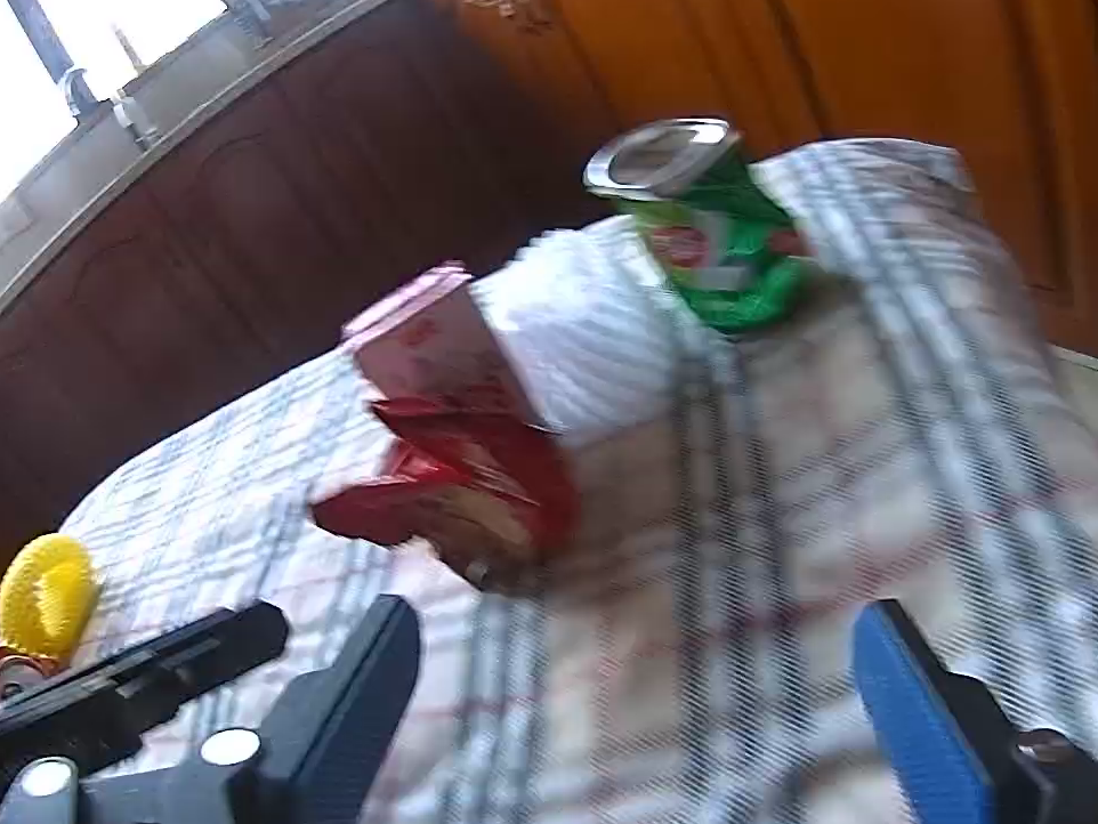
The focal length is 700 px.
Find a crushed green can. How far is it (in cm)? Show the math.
Pixel: (728, 250)
Endpoints: (635, 129), (788, 308)
Size in pixels = sqrt((788 - 635)**2 + (308 - 129)**2) = 235 px
Real size ~ 8.7 cm
Distance = focal length * real size / size in pixels = 700 * 8.7 / 235 = 25.9 cm
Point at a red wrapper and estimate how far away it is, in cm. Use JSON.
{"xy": [468, 482], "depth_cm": 19.8}
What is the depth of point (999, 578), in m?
0.147
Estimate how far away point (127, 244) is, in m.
1.145
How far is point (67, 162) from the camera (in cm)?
132.8
